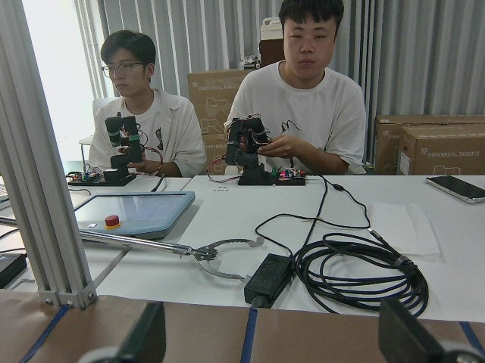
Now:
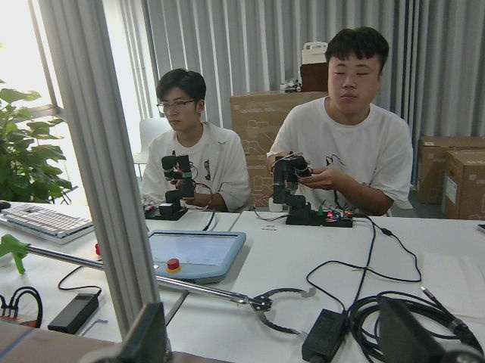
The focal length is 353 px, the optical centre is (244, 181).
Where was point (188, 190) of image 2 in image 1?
[135, 154]
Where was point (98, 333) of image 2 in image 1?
[20, 289]
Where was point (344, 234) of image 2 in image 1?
[296, 191]
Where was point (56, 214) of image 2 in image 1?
out of view
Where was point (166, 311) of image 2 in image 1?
[102, 267]
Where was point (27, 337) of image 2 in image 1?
out of view
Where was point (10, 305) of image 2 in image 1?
out of view
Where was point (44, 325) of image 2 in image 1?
out of view
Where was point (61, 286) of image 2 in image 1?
out of view
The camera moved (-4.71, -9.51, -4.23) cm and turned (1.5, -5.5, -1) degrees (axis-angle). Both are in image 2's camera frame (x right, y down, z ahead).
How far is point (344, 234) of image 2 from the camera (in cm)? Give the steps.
Same point in image 1: (296, 191)
Lens distortion: small
Corrected for the turn = (296, 191) rotated by (-1.5, 5.5, 1) degrees = (331, 202)
Disparity in y = 202 - 234 = -32 px
Pixels from centre = 202 - 181 = 21 px
Depth = (focal length * move down - pixels from centre * move ahead) / disparity = (353 * (-9.51) - 21 * (-4.23)) / (-32) = (-3357.03 - (-88.83)) / (-32) = -3268.2 / (-32) = 102.1 cm
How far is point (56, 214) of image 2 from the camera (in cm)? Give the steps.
Same point in image 1: out of view, so can't triangulate
Depth ≈ 130.6 cm
